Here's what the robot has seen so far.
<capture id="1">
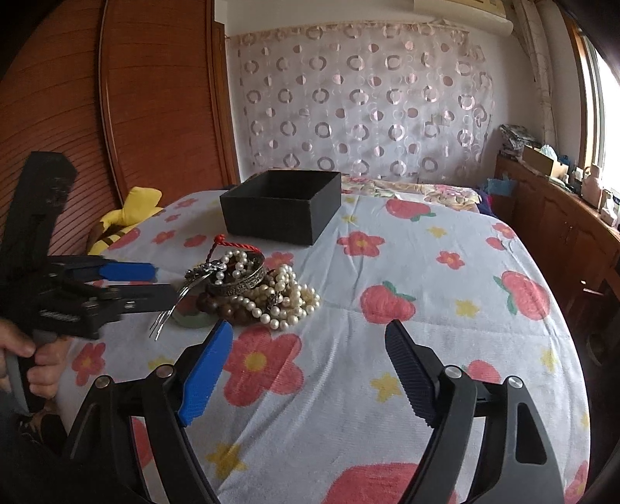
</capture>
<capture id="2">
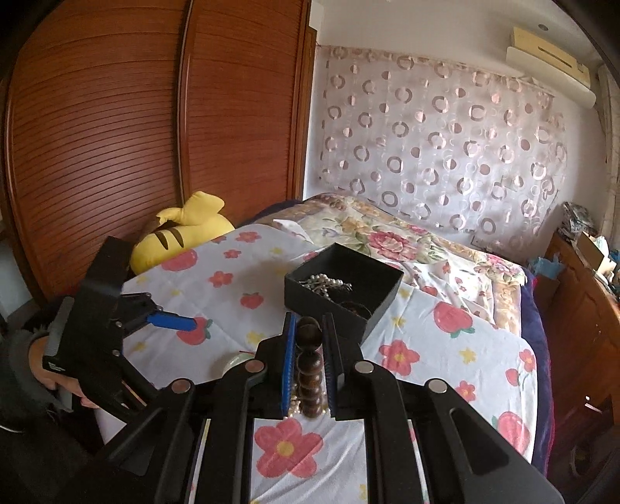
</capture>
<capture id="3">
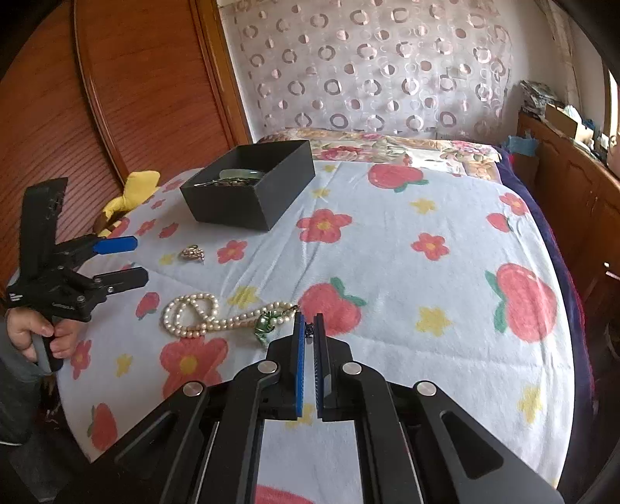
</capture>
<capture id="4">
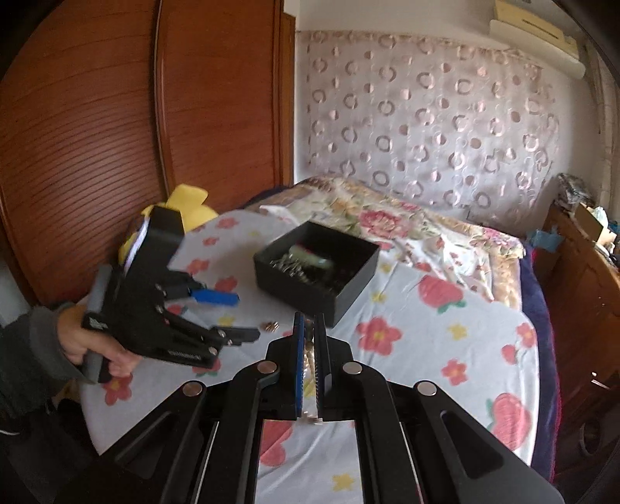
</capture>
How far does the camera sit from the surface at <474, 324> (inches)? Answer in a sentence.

The scene depth at the surface at <474, 324> is 10.7 inches.

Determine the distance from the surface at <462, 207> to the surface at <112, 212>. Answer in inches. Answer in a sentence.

The straight-line distance between the surface at <462, 207> and the surface at <112, 212> is 90.7 inches.

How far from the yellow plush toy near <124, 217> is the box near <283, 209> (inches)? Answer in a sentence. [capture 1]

Going straight from the box near <283, 209> to the yellow plush toy near <124, 217> covers 25.4 inches.

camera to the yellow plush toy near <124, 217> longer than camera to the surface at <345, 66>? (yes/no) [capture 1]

No.

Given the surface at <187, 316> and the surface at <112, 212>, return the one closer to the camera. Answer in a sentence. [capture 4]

When the surface at <187, 316> and the surface at <112, 212> are compared by distance to the camera, the closer is the surface at <187, 316>.

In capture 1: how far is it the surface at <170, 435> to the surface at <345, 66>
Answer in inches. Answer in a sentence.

The straight-line distance between the surface at <170, 435> and the surface at <345, 66> is 87.1 inches.

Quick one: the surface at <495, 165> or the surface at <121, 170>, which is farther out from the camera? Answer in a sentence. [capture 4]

Ranking the surface at <121, 170> and the surface at <495, 165> by depth, the farther comes out as the surface at <495, 165>.

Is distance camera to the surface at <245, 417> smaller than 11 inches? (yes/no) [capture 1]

Yes.

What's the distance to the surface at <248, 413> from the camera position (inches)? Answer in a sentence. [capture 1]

The surface at <248, 413> appears at a camera distance of 4.9 inches.

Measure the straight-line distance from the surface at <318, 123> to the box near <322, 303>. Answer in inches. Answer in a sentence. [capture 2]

distance from the surface at <318, 123> to the box near <322, 303> is roughly 88.4 inches

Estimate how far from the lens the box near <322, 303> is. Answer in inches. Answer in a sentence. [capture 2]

The scene depth at the box near <322, 303> is 11.4 inches.

